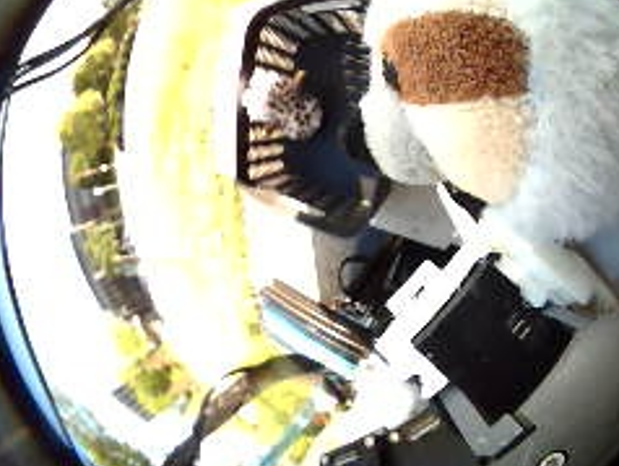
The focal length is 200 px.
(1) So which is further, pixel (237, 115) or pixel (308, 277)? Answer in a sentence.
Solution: Given pixel (237, 115) and pixel (308, 277), the farther one from the lens is pixel (308, 277).
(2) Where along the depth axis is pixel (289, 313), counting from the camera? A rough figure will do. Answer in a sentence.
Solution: From where the picture was taken, pixel (289, 313) is about 37 centimetres away.
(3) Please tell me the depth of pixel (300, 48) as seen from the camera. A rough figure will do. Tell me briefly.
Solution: The range from the camera to pixel (300, 48) is 32 centimetres.
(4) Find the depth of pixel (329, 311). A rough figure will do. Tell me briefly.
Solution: Looking through the camera, pixel (329, 311) is about 35 centimetres away.
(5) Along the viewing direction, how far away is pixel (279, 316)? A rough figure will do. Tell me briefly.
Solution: The camera depth at pixel (279, 316) is 39 centimetres.
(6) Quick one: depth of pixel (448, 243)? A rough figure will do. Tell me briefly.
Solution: Measured from the camera, pixel (448, 243) is 32 centimetres away.
